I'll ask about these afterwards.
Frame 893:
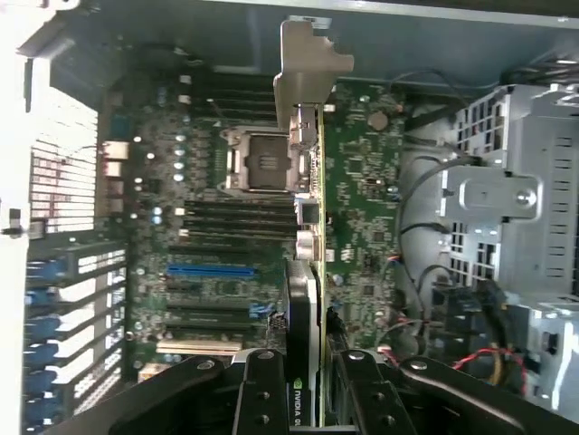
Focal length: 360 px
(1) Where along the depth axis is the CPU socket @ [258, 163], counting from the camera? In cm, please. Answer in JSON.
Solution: {"value_cm": 38}
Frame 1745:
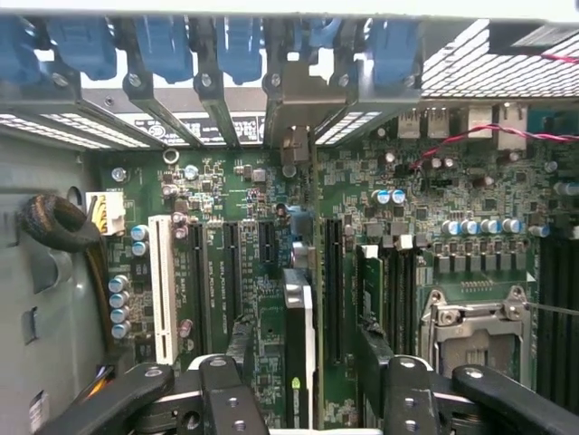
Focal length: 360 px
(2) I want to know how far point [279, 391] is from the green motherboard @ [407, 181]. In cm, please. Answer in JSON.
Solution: {"value_cm": 16}
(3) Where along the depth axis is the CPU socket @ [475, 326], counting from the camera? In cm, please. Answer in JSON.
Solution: {"value_cm": 23}
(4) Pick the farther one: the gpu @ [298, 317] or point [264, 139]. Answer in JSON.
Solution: {"value": "point [264, 139]"}
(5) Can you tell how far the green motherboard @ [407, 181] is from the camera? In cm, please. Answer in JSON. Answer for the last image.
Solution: {"value_cm": 22}
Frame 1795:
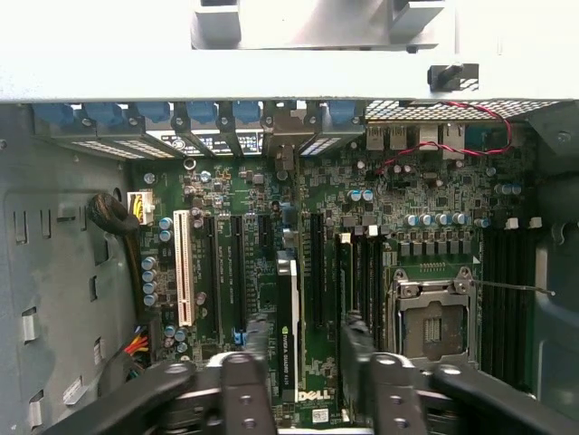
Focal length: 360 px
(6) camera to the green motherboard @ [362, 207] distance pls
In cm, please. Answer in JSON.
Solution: {"value_cm": 28}
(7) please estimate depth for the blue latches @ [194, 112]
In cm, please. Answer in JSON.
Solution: {"value_cm": 15}
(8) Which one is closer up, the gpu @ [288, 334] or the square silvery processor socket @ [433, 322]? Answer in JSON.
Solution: {"value": "gpu"}
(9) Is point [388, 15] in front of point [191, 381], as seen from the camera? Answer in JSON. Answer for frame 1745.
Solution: {"value": true}
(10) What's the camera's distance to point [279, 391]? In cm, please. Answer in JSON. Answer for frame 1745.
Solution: {"value_cm": 22}
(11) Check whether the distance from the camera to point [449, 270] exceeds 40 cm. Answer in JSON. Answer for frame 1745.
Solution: {"value": false}
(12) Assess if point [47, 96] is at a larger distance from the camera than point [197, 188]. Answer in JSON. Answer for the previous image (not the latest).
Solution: {"value": false}
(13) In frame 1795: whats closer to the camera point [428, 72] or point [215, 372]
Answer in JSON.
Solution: {"value": "point [215, 372]"}
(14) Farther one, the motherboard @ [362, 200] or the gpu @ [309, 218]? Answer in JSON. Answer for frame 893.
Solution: {"value": "motherboard"}
